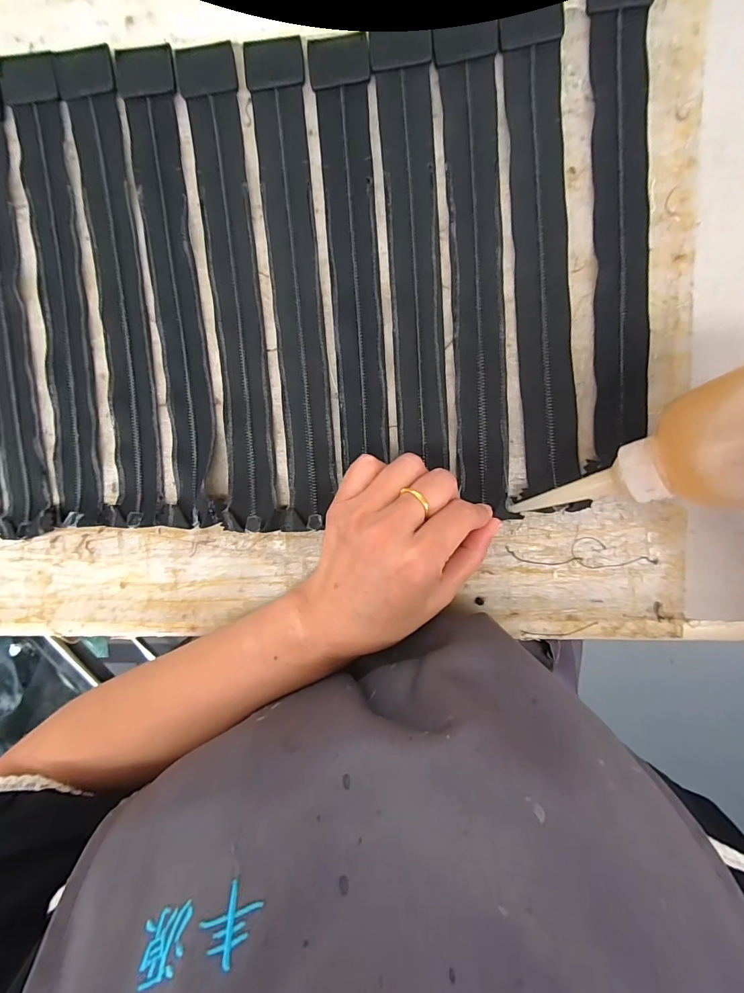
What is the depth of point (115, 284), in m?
0.263
